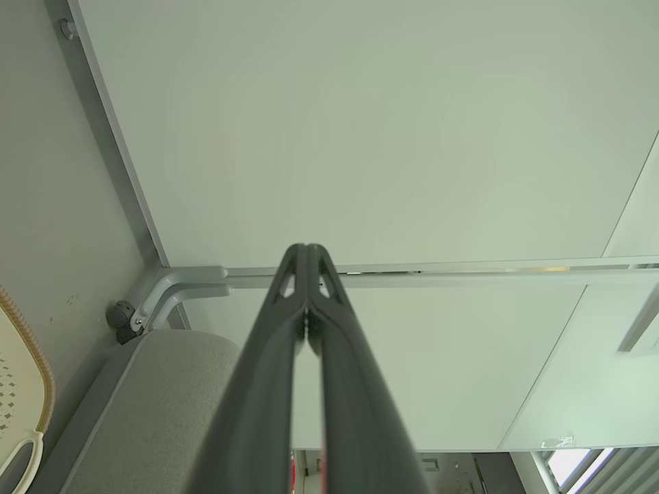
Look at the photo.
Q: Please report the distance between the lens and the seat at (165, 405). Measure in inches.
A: 23in
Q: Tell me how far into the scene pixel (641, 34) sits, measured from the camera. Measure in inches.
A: 23in
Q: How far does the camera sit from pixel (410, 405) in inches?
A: 51in
